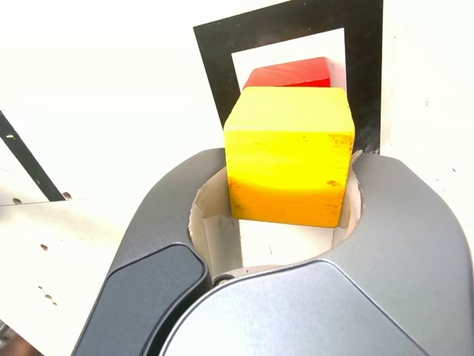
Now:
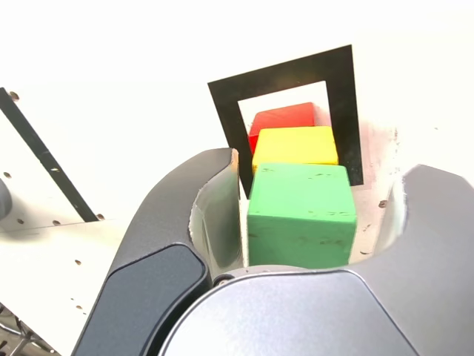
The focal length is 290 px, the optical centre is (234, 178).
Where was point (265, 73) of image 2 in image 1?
[267, 16]
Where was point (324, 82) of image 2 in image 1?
[342, 30]
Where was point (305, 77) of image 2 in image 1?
[319, 22]
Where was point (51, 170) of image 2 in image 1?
[6, 138]
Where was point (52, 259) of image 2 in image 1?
[15, 243]
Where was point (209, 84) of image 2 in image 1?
[195, 28]
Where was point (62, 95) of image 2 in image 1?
[11, 39]
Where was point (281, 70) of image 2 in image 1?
[289, 11]
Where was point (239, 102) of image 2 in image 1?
[233, 55]
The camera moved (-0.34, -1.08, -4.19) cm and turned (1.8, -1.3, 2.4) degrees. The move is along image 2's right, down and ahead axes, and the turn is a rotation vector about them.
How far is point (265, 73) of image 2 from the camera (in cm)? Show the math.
Match in image 1: (267, 16)
Lens distortion: small
Corrected for the turn = (267, 16) rotated by (-1.8, 1.3, -2.4) degrees = (267, 26)
Parallax in y = 26 - 73 = -47 px
Pixels from centre = 26 - 178 = -152 px
Depth = (focal length × move down - pixels from centre × move ahead) / parallax = (290 × (-1.08) - (-152) × (-4.19)) / (-47) = (-313.2 - 636.88) / (-47) = -950.08 / (-47) = 20.2 cm
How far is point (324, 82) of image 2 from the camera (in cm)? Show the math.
Match in image 1: (342, 30)
Lens distortion: small
Corrected for the turn = (342, 30) rotated by (-1.8, 1.3, -2.4) degrees = (342, 36)
Parallax in y = 36 - 82 = -46 px
Pixels from centre = 36 - 178 = -142 px
Depth = (focal length × move down - pixels from centre × move ahead) / parallax = (290 × (-1.08) - (-142) × (-4.19)) / (-46) = (-313.2 - 594.98) / (-46) = -908.18 / (-46) = 19.7 cm
